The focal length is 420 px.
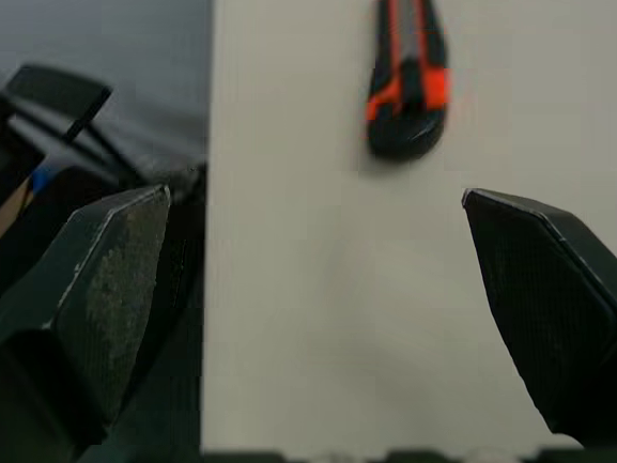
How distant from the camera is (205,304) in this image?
0.200 meters

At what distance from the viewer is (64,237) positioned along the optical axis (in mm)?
68

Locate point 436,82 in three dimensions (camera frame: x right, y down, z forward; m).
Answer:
(0.065, -0.075, 0.210)

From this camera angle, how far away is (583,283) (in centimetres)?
6.2

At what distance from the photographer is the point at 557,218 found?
71 millimetres

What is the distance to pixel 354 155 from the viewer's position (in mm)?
218

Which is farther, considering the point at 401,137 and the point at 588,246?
the point at 401,137

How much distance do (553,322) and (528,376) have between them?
0.043 ft

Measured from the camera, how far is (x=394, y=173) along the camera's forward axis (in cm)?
20.3

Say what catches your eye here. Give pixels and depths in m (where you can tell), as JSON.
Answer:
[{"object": "table", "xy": [307, 319]}, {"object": "orange-and-black utility knife", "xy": [405, 63], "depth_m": 0.222}]

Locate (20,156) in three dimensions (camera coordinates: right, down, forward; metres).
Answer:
(-0.567, -0.147, 0.810)

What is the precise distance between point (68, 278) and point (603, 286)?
7.6 cm

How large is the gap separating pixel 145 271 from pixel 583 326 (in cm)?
7.6

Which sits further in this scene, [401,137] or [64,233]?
[401,137]

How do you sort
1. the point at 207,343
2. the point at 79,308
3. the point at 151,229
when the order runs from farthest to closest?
the point at 207,343 > the point at 151,229 > the point at 79,308

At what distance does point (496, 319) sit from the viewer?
0.282ft

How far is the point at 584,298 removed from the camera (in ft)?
0.201

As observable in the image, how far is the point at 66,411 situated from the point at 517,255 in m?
0.080
